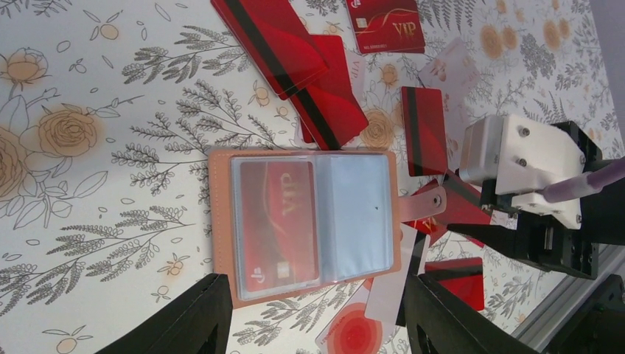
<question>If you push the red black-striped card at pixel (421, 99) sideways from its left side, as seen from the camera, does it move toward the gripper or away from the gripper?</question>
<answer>away from the gripper</answer>
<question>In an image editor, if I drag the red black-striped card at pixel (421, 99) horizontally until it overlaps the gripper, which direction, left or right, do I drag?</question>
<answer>left</answer>
